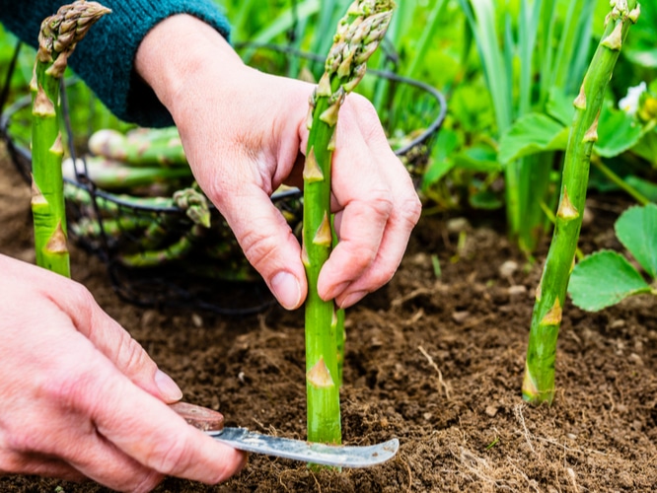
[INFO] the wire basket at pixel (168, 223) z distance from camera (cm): 74.0
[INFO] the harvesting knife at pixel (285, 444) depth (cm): 55.2
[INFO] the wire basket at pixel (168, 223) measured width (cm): 26.7
